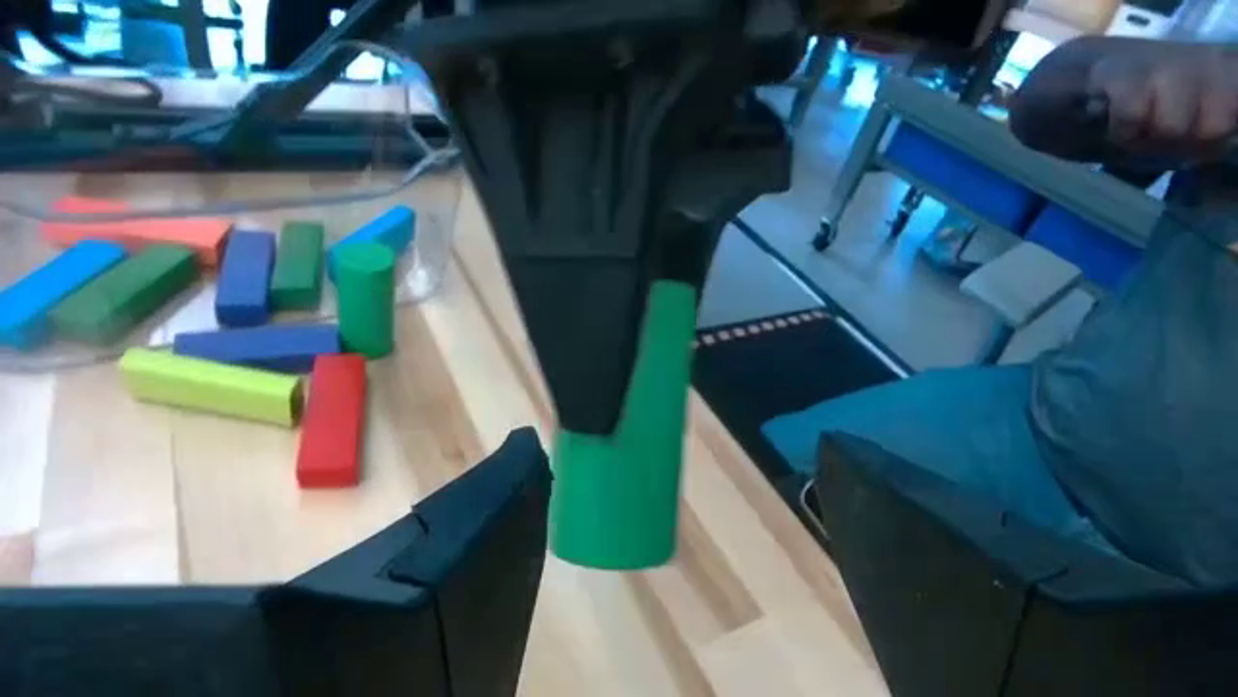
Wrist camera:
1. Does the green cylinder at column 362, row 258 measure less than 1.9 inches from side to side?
yes
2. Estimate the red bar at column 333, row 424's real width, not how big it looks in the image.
Maybe 1.0 inches.
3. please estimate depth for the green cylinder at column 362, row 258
Roughly 12.7 inches.
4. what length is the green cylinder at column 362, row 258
About 2.4 inches.
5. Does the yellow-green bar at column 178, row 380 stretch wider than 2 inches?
no
